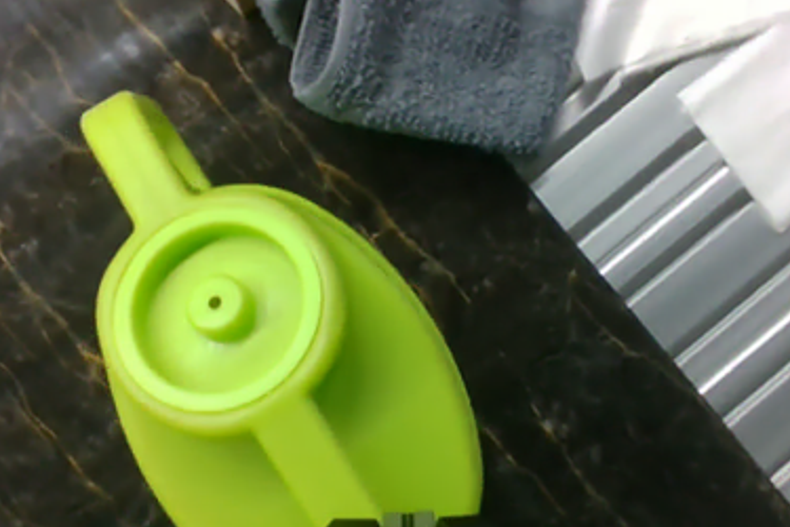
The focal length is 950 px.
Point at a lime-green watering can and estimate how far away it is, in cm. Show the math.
Position in the image: (289, 393)
Endpoints: (101, 347), (401, 279)
Size in the image = √((401 − 101)² + (347 − 279)²) = 308 px
Physical size ≈ 10.4 cm
Depth = focal length × physical size ÷ size in the image = 950 × 10.4 ÷ 308 = 32.1 cm
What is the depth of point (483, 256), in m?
0.48
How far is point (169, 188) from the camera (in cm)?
32.3
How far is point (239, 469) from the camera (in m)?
0.32
